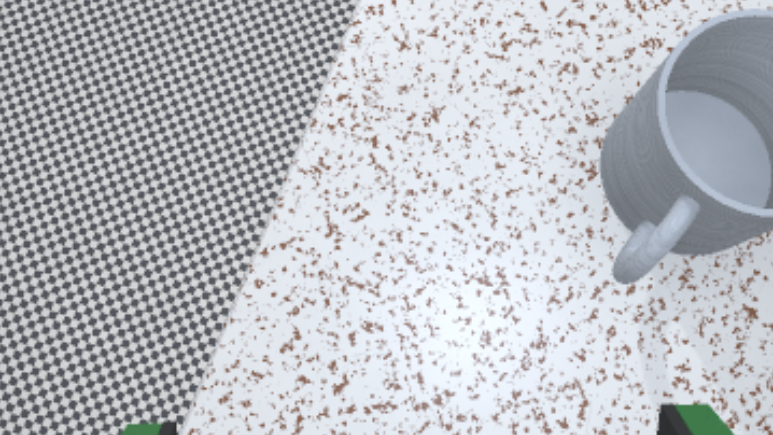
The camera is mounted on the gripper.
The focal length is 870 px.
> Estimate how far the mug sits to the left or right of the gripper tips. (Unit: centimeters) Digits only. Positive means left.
-18.3
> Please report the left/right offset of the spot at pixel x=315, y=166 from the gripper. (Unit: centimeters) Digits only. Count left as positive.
3.0
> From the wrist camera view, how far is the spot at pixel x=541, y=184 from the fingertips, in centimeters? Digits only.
29.3
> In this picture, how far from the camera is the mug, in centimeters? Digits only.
43.7
